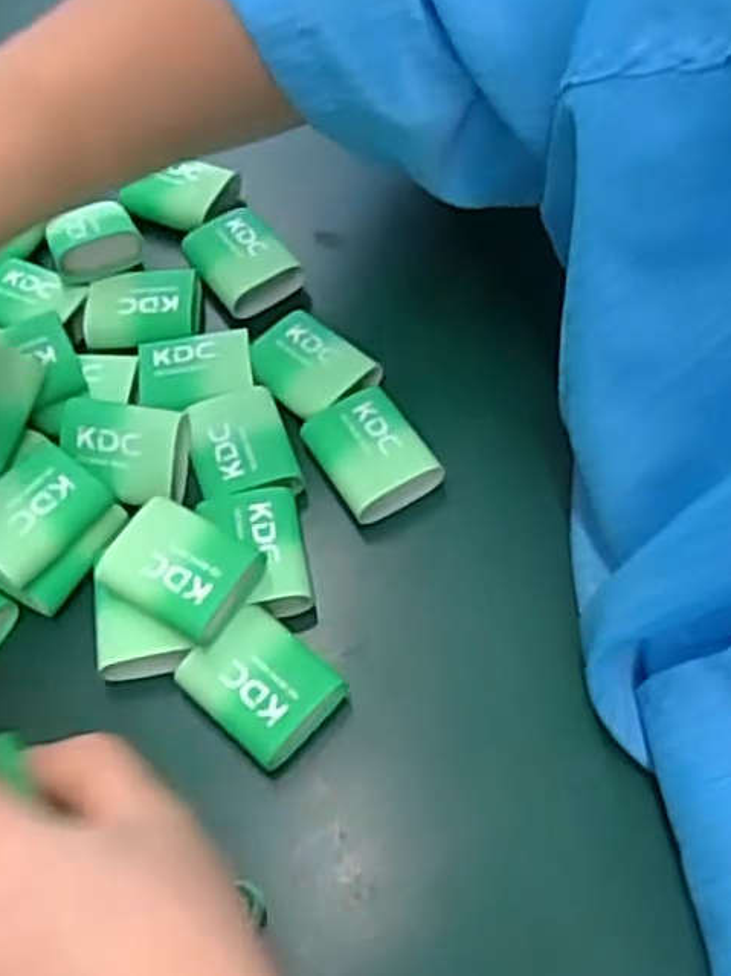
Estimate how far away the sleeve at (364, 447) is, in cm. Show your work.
Edge pixels: (335, 403), (406, 508)
Real span ~ 4.5 cm
Span in the image = sqrt((406 - 335)**2 + (508 - 403)**2) = 127 px
Focal length ~ 990 px
Depth = focal length * real span / span in the image = 990 * 4.5 / 127 = 35.1 cm
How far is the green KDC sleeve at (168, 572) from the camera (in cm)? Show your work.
Edge pixels: (120, 532), (241, 607)
Real span ~ 4.5 cm
Span in the image = sqrt((241 - 120)**2 + (607 - 532)**2) = 142 px
Depth = focal length * real span / span in the image = 990 * 4.5 / 142 = 31.4 cm
